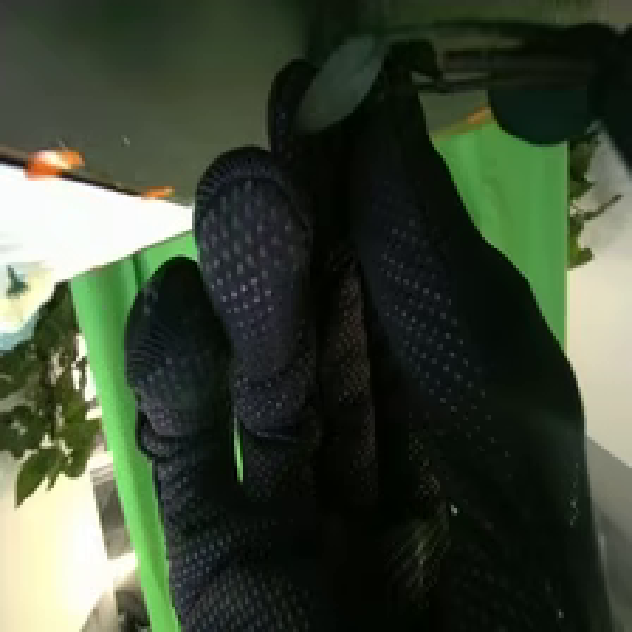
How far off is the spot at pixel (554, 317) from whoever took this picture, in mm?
Approx. 1344 millimetres.
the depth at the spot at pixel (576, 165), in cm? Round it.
Approx. 235 centimetres.
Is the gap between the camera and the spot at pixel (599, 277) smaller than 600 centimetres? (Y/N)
Y.
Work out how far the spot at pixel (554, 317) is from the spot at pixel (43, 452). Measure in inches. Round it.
Approx. 130 inches.
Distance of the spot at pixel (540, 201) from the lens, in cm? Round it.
Approx. 128 centimetres.
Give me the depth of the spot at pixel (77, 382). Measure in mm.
Approx. 2502 millimetres.
